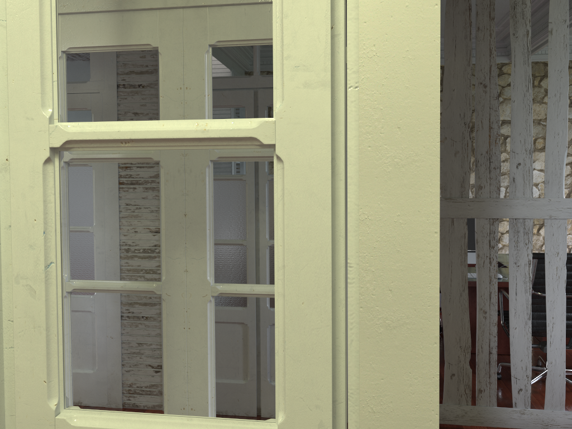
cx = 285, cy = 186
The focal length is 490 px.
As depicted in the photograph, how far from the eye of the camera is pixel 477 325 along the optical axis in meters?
2.97

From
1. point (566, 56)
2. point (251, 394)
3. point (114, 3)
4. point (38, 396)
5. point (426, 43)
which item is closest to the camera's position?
point (426, 43)

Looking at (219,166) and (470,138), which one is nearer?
(470,138)

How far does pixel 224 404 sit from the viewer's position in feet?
10.4

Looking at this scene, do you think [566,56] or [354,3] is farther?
[566,56]

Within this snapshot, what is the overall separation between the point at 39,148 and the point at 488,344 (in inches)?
114

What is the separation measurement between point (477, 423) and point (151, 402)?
206 cm

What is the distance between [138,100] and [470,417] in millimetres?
2846

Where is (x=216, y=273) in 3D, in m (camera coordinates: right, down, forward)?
(-0.45, 0.56, 3.17)

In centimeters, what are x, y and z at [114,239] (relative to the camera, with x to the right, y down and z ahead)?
(-113, 35, 325)

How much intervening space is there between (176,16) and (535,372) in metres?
3.75

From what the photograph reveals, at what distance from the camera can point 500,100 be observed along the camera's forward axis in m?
5.62

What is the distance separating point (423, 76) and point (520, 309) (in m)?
2.75

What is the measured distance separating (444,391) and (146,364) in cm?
190

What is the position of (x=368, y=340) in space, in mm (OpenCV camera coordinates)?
(106, 197, 635)

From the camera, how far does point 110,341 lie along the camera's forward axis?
10.7ft

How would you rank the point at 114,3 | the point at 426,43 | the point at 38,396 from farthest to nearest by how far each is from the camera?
the point at 114,3 > the point at 38,396 > the point at 426,43

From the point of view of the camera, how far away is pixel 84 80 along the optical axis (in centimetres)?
325

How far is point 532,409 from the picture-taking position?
293cm

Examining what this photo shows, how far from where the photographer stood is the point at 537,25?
460cm

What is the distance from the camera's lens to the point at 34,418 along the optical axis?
0.75 metres

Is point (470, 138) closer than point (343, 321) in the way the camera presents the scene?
No

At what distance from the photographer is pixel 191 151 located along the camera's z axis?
5.21 feet
